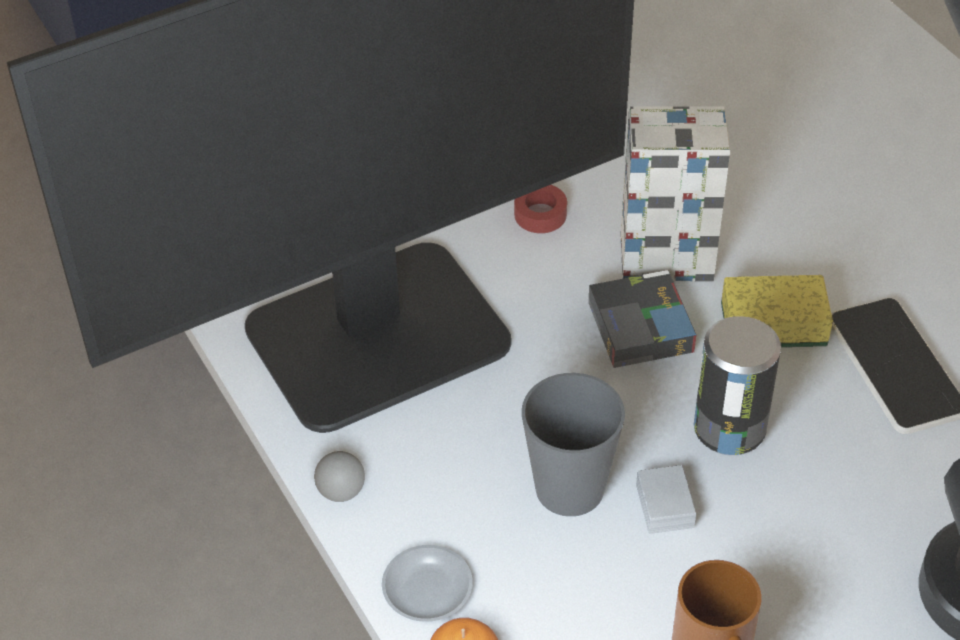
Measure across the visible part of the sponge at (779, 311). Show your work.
Real size ≈ 10.0 cm
Endpoints: (723, 313), (830, 310)
Size in the image = √((830 − 723)² + (313 − 310)²) = 107 px
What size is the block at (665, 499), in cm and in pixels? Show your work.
Real size ≈ 5.7 cm
Endpoints: (658, 468), (673, 530)
Size in the image = √((673 − 658)² + (530 − 468)²) = 64 px
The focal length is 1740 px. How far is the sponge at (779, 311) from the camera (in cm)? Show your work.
Depth = focal length × real size / size in the image = 1740 × 10.0 / 107 = 162.6 cm
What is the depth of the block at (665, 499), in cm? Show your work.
Depth = focal length × real size / size in the image = 1740 × 5.7 / 64 = 155.0 cm
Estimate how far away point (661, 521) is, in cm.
150.5
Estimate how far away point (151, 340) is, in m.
1.514
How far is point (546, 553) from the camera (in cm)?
150.5
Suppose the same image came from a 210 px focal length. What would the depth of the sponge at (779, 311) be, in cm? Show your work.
Depth = focal length × real size / size in the image = 210 × 10.0 / 107 = 19.6 cm
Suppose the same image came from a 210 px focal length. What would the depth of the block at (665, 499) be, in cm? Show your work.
Depth = focal length × real size / size in the image = 210 × 5.7 / 64 = 18.7 cm
